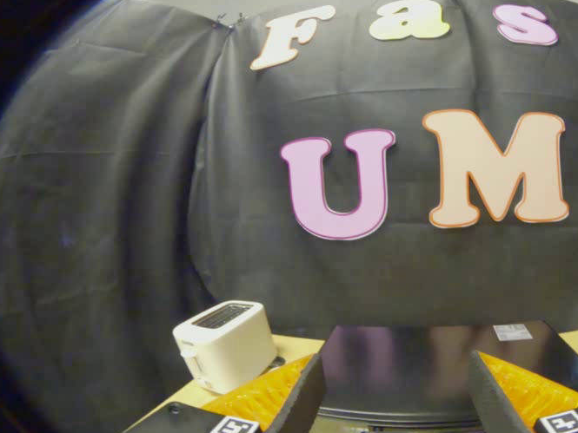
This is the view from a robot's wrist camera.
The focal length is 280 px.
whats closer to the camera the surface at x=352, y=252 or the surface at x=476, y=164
The surface at x=476, y=164, by the look of it.
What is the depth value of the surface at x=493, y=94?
I'd estimate 50.8 cm.
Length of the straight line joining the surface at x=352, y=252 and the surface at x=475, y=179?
Best guess: 36.4 cm.
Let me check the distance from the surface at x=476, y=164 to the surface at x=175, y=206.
roughly 88.6 cm
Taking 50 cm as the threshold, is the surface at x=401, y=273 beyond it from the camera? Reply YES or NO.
YES
